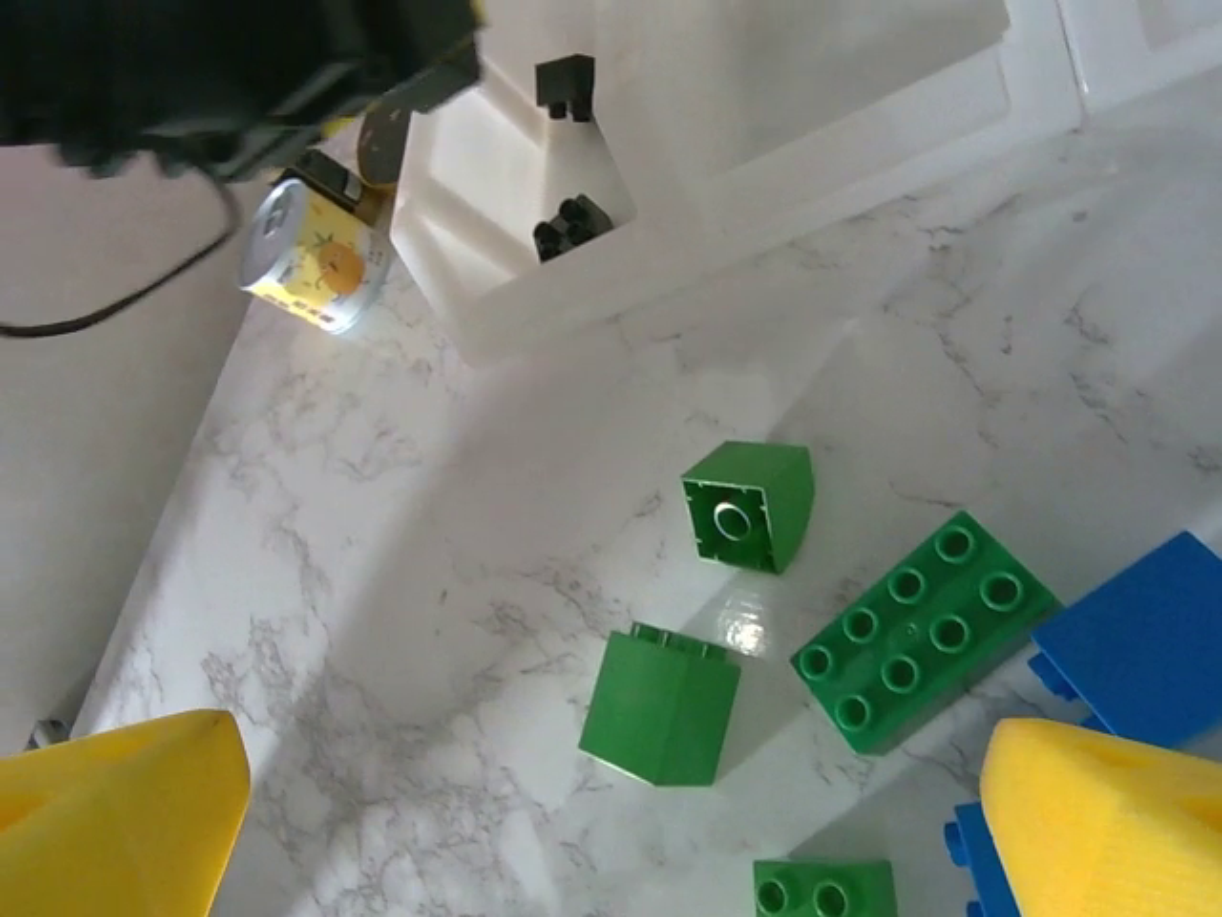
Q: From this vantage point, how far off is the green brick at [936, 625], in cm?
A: The camera is 18.7 cm from the green brick at [936, 625].
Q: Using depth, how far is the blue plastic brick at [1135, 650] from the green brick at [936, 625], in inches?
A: It comes to 1.7 in.
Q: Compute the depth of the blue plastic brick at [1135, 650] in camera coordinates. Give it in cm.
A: About 15.4 cm.
